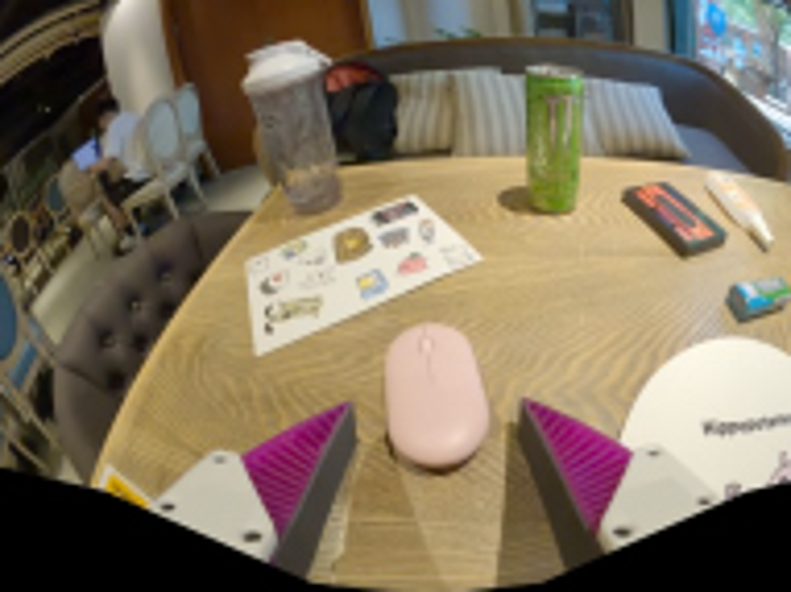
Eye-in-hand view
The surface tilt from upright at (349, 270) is 89 deg.
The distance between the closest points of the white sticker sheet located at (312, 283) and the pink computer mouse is 3 in.
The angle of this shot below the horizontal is 42 deg.
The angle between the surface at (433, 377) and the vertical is 88 deg.
